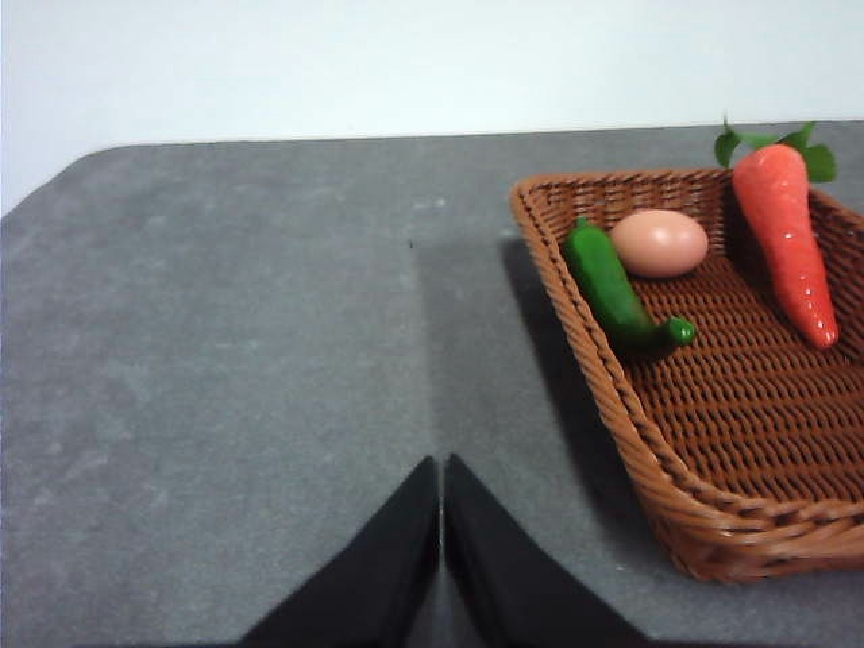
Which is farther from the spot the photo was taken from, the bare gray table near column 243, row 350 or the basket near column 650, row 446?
bare gray table

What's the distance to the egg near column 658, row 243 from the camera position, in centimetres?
37.9

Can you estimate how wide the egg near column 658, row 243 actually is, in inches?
2.3

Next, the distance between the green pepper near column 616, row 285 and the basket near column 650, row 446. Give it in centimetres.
15.4

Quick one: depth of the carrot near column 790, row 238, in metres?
0.358

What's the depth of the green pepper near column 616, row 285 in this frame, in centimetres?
34.2

